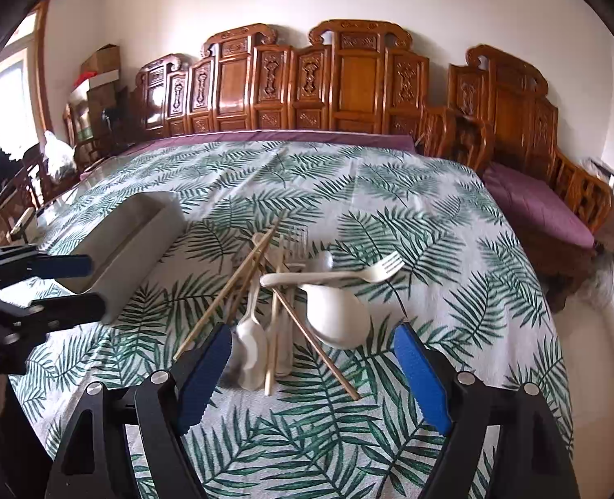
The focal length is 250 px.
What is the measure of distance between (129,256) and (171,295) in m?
0.070

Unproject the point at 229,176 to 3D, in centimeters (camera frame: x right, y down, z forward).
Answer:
(-15.7, -14.9, 48.0)

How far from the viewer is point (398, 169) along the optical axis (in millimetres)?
489

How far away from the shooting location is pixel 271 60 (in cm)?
107.1

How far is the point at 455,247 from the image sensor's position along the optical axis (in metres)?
0.296

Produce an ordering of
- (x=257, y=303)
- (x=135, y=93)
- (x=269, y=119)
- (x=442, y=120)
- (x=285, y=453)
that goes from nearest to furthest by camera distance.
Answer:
(x=285, y=453) < (x=257, y=303) < (x=442, y=120) < (x=269, y=119) < (x=135, y=93)

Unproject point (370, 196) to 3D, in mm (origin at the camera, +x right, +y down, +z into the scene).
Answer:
(103, -87, 396)

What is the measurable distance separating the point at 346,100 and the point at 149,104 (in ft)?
4.761

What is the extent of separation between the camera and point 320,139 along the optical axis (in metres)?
1.012

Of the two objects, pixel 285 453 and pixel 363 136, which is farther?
pixel 363 136

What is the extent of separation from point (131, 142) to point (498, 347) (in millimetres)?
2264

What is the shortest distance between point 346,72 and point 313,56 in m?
0.194

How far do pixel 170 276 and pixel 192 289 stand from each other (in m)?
0.043

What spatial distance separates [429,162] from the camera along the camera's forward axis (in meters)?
0.533

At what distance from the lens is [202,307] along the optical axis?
0.773 ft

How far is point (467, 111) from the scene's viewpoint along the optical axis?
2.972ft

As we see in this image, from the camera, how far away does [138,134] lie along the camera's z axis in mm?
1495

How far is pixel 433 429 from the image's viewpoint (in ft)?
0.445

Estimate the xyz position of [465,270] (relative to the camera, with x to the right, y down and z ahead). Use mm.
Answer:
(194, 23, 264)

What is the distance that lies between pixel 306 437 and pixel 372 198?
0.345 metres

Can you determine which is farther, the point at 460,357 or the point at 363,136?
the point at 363,136

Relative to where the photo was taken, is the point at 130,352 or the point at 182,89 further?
the point at 182,89

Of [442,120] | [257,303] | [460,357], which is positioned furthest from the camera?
[442,120]
